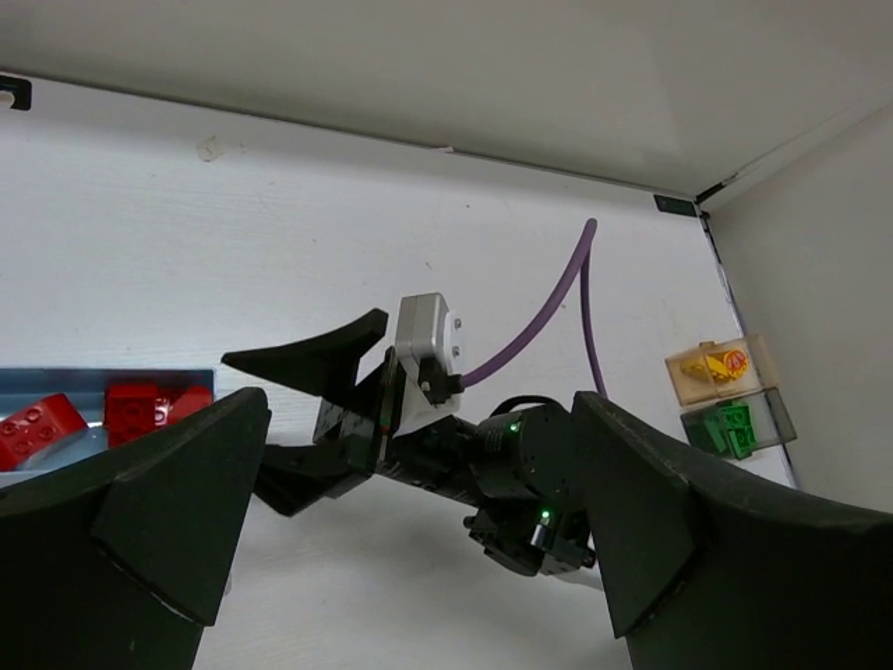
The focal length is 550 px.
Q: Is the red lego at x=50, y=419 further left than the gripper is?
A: Yes
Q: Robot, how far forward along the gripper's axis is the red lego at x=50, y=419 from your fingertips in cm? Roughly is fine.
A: 12 cm
